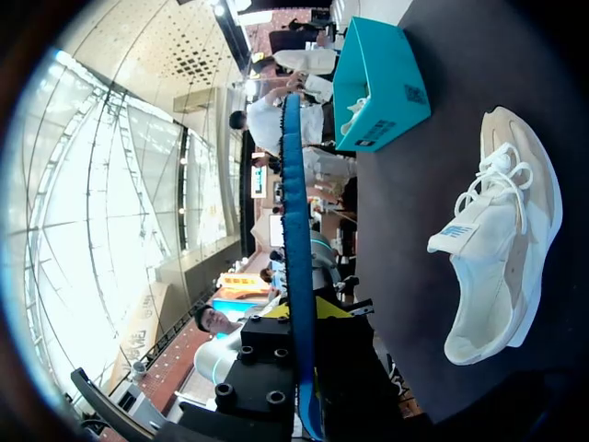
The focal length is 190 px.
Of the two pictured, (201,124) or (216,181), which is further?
(216,181)

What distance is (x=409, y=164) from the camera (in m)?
0.410

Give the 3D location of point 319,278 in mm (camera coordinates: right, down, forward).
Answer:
(15, 65, 236)

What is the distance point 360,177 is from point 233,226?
6.638 meters

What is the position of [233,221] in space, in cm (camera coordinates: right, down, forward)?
(-271.1, -18.5, 669.3)

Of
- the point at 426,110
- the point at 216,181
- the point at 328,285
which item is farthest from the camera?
the point at 216,181

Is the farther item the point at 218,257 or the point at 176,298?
the point at 218,257

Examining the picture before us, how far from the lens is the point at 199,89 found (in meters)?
4.264

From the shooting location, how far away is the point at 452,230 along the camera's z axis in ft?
0.377

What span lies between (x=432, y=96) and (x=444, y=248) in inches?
14.03

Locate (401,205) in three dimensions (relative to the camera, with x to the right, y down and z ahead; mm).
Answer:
(250, -55, 472)

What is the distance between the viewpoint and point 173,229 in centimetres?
460.9

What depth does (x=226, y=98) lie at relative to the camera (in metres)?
4.822

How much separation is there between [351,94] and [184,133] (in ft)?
20.448

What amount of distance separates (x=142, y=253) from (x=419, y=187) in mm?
5286

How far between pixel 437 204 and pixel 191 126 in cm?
673.9

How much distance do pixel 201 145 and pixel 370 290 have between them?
21.279 ft

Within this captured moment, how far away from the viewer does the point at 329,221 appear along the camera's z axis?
9.375ft

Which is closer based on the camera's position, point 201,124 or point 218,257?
point 201,124

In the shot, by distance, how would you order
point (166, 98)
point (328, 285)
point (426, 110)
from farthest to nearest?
point (166, 98), point (426, 110), point (328, 285)

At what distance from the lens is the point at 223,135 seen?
531.0cm

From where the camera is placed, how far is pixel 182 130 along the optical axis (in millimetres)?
4651

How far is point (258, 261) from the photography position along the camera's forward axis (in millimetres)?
6723
